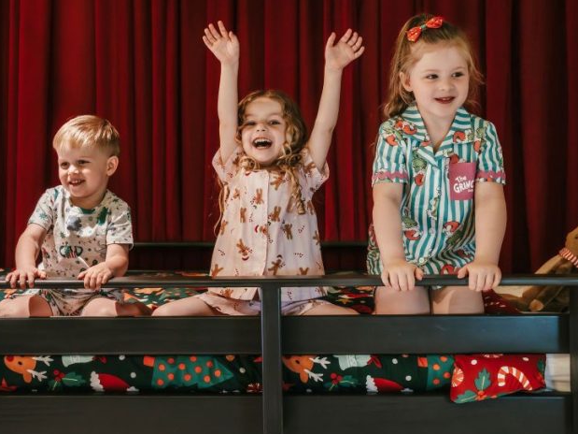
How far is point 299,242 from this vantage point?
2.23 m

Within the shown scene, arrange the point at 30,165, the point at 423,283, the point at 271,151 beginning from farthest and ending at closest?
the point at 30,165, the point at 271,151, the point at 423,283

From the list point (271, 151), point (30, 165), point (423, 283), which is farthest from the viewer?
point (30, 165)

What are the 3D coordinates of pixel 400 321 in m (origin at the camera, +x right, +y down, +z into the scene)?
(0.26, 0.24, 1.82)

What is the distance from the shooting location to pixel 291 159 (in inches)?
87.8

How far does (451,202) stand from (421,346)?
0.42m

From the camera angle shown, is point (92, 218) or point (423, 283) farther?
point (92, 218)

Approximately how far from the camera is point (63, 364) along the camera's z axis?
1.88 metres

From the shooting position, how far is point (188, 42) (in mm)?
2895

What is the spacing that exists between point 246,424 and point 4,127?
5.67 ft

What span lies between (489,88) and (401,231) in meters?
1.07

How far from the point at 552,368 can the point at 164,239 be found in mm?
1552

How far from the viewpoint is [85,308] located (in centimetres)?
206

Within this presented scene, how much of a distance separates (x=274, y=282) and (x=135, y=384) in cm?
44

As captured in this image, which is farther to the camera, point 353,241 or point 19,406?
point 353,241

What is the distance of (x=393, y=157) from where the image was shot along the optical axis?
2.03m

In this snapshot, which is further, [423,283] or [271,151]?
[271,151]

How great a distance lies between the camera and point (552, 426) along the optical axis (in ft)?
6.05

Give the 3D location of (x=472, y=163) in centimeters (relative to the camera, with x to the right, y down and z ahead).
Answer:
(48, -14, 204)

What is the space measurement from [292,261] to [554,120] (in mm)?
1290

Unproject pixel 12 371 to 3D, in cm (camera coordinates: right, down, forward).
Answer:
(-67, 37, 188)

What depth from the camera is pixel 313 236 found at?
2.26 metres

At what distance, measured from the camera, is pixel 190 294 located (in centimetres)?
258
